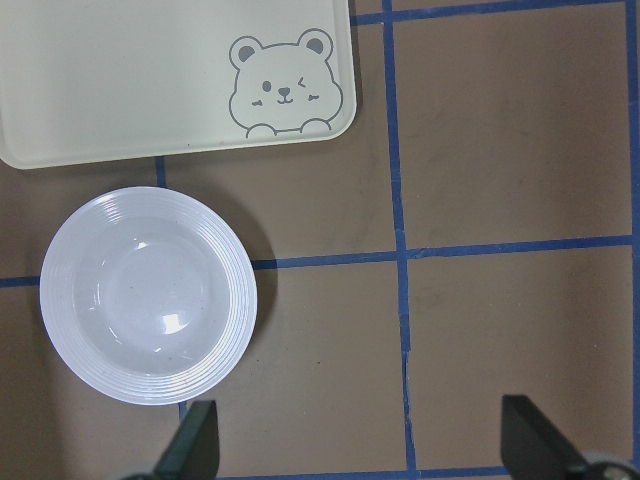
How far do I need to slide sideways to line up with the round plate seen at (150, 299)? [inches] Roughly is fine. left 8
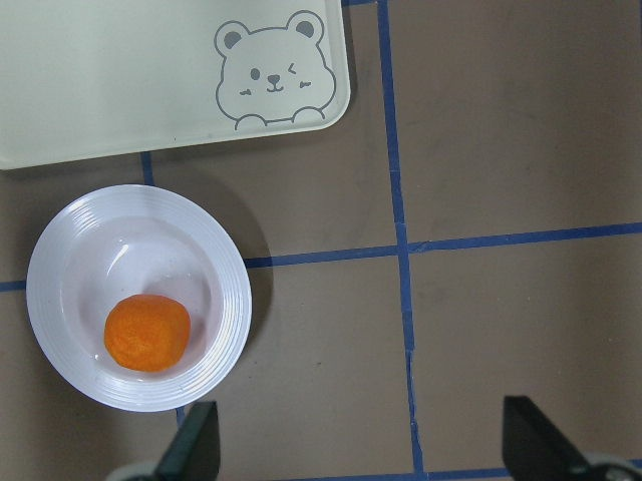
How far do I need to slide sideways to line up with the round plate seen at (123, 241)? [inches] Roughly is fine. left 8
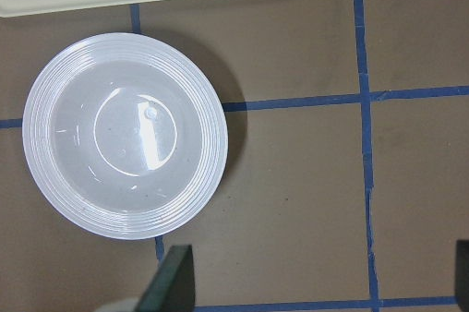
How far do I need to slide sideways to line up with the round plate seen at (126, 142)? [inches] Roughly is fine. left 8
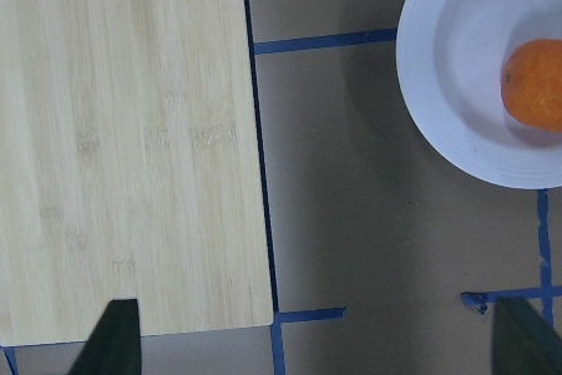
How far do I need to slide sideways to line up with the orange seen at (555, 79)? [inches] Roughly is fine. right 8
